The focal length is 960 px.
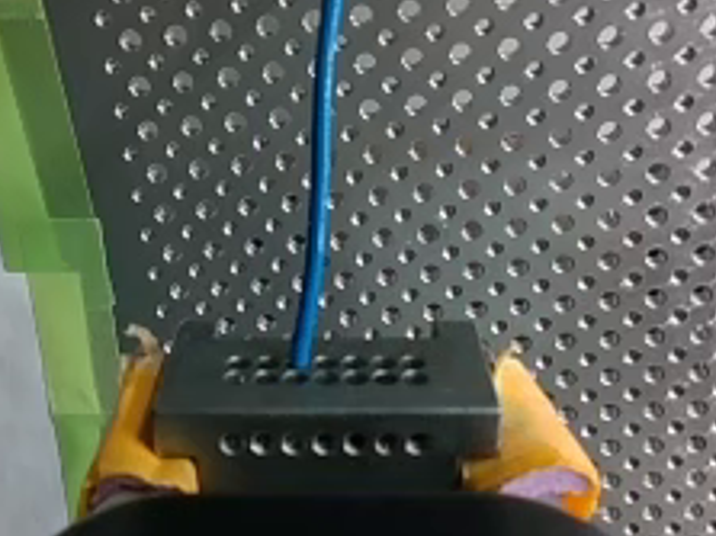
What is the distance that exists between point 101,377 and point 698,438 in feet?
0.977

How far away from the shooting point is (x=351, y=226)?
1.454ft

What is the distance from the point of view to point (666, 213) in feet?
1.430

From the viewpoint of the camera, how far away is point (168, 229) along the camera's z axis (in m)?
0.448

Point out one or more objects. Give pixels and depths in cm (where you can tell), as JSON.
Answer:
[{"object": "dark connector", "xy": [325, 386]}, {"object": "green tape", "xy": [24, 171], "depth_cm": 44.0}, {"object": "blue cable", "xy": [322, 123]}]

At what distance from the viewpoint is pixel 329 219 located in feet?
1.449

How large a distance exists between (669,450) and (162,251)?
26.5 centimetres

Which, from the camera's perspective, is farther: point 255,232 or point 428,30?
point 255,232

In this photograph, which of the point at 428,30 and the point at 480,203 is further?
the point at 480,203

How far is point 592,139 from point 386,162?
3.49 inches

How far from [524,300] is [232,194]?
0.474 feet

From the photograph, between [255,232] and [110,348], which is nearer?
[255,232]

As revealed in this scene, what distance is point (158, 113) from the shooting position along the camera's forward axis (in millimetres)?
425

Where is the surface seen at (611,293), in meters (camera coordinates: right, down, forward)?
(0.117, 0.012, 0.454)

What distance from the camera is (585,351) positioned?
1.522 ft

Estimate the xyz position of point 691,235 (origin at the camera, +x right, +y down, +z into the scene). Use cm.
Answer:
(14.8, -1.4, 43.8)

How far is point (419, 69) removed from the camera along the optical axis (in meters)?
0.412

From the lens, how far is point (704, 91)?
0.411m
